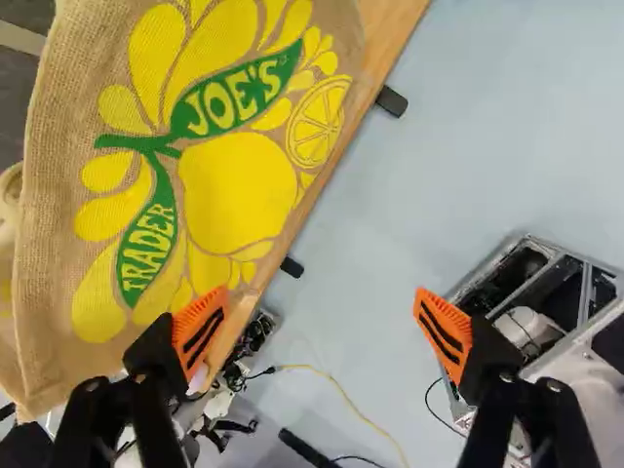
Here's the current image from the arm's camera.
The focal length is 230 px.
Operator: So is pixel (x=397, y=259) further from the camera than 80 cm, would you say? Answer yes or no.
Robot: yes
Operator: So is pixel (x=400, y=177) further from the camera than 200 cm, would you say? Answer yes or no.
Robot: no
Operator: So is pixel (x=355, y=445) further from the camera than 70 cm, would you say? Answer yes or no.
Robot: yes
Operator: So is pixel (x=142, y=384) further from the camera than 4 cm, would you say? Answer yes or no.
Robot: yes
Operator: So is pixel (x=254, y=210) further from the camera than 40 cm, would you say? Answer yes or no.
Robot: no
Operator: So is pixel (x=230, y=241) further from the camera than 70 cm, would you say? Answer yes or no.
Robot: no
